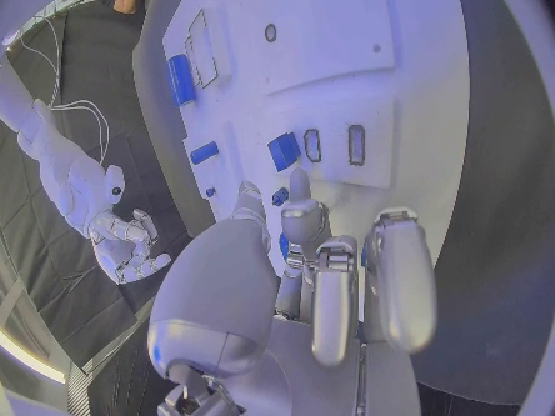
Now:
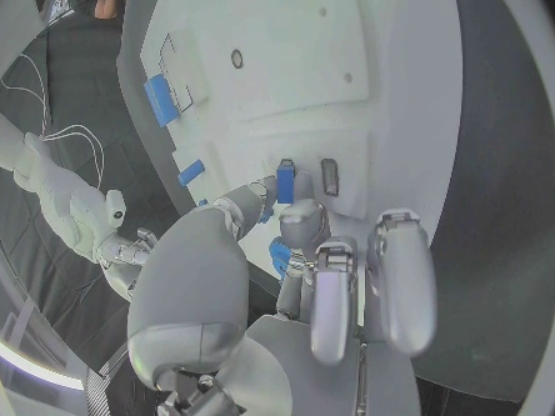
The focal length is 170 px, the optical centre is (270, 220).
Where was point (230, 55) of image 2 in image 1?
[264, 30]
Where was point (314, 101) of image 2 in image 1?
[344, 70]
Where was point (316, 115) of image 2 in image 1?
[344, 86]
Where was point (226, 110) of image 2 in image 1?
[251, 86]
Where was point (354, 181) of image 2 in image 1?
[380, 148]
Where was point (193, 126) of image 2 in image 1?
[210, 107]
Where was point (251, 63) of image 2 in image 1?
[285, 37]
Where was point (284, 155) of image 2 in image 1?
[309, 125]
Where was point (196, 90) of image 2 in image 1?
[222, 65]
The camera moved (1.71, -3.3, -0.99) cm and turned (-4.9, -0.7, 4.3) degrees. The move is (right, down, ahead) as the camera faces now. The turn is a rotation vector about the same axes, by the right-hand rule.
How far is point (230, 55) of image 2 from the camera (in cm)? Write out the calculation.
Match in image 1: (264, 30)
Lens distortion: too large to triangulate
Depth by eye ≈ 10.8 cm
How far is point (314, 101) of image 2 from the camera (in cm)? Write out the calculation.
Match in image 1: (344, 70)
Lens distortion: too large to triangulate
Depth by eye ≈ 9.2 cm
